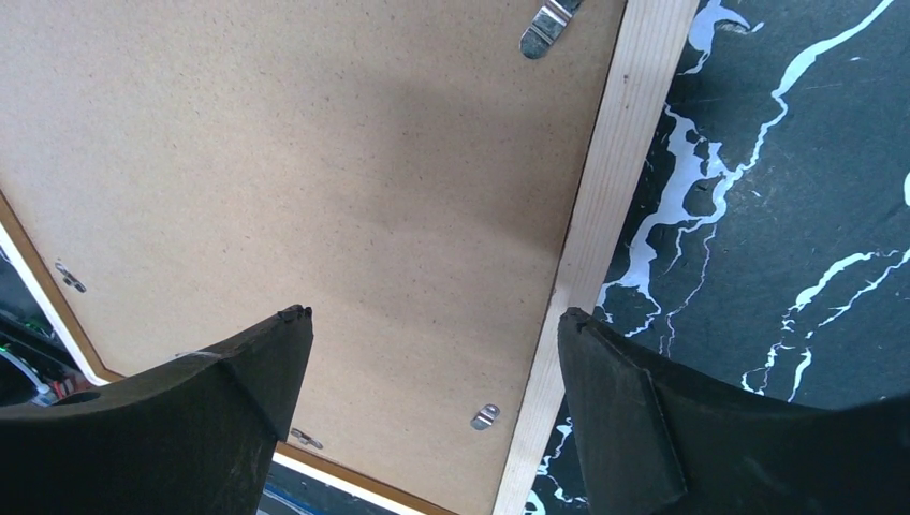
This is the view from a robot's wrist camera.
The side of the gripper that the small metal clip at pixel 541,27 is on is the right.
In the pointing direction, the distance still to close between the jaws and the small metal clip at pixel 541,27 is 5 cm.
